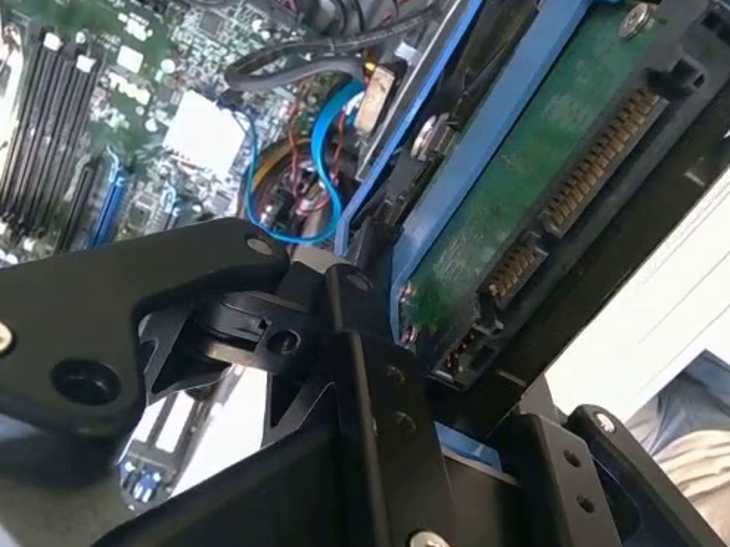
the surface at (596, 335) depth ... 493 mm
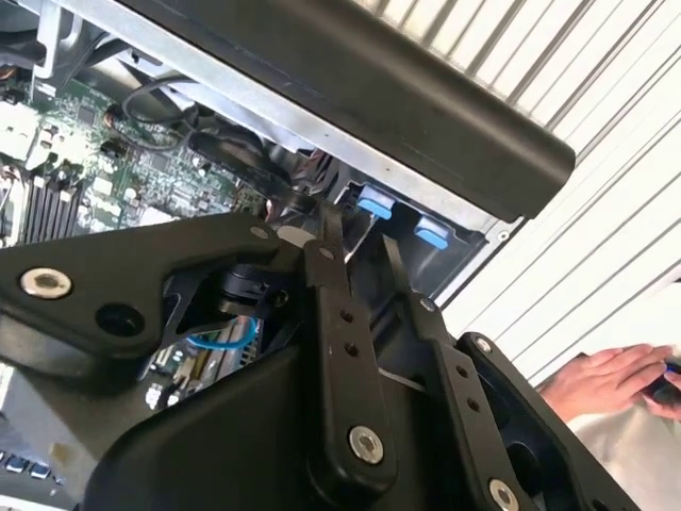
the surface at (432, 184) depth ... 175 mm
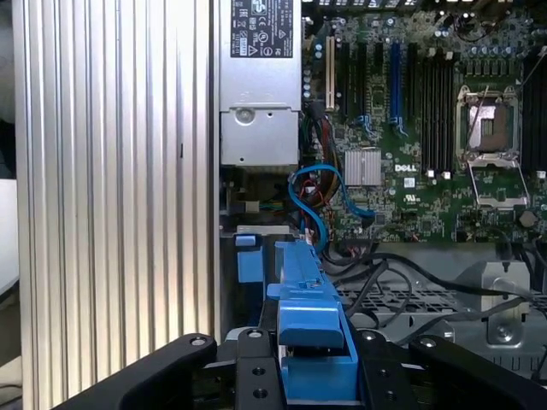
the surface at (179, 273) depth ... 444 mm
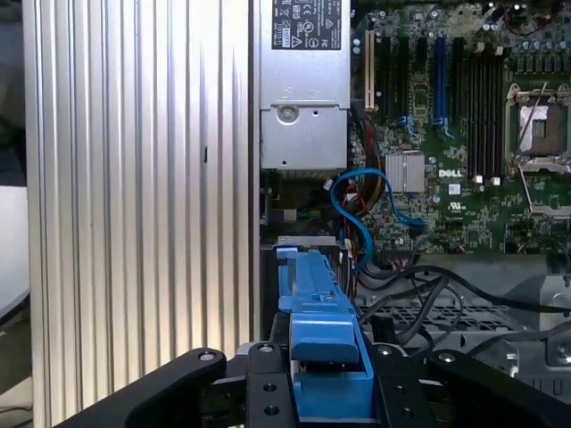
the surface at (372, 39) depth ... 389 mm
